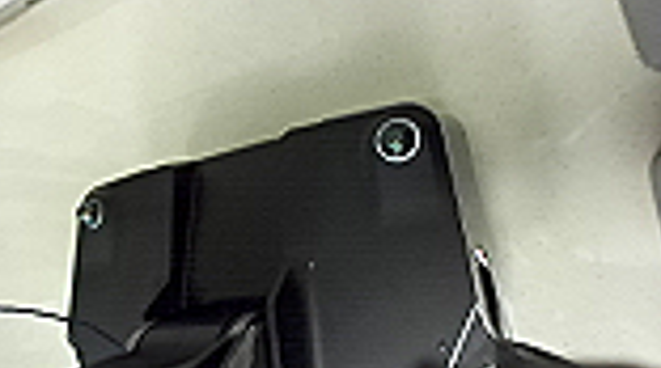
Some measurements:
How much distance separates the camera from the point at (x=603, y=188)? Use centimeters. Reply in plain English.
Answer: The distance from the camera to the point at (x=603, y=188) is 61.7 centimeters.
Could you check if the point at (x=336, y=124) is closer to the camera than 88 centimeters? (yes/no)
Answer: Yes
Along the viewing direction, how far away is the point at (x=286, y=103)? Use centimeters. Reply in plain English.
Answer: The camera is separated from the point at (x=286, y=103) by 85.4 centimeters.
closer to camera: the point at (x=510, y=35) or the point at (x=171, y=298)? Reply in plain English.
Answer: Between the point at (x=510, y=35) and the point at (x=171, y=298), the one more in the foreground is the point at (x=171, y=298).
